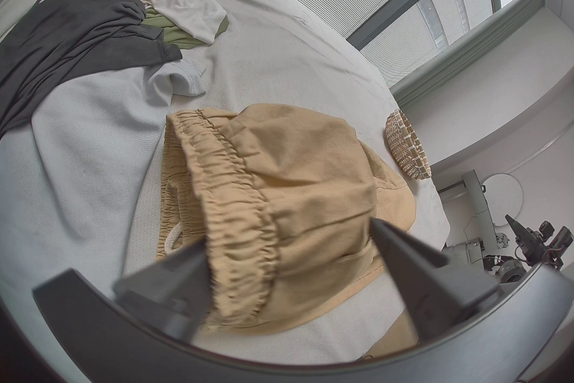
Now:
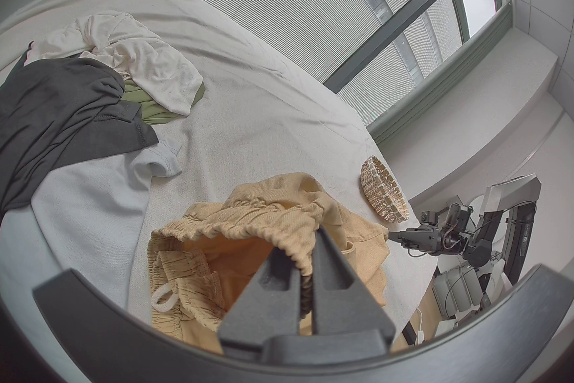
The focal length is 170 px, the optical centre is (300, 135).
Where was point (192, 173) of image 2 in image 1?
[217, 95]
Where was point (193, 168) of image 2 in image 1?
[218, 91]
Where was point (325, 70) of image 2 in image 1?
[348, 25]
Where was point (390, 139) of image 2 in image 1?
[410, 104]
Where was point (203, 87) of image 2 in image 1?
[227, 21]
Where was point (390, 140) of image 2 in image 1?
[411, 105]
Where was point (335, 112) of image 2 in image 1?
[359, 67]
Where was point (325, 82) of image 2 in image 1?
[346, 39]
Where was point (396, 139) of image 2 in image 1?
[417, 104]
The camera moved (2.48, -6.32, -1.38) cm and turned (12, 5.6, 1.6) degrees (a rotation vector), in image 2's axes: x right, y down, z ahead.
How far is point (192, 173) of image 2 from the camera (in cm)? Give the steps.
Match in image 1: (217, 95)
Lens distortion: too large to triangulate
Estimated depth ~ 22.4 cm
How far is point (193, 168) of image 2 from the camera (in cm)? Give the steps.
Match in image 1: (218, 91)
Lens distortion: too large to triangulate
Estimated depth ~ 22.9 cm
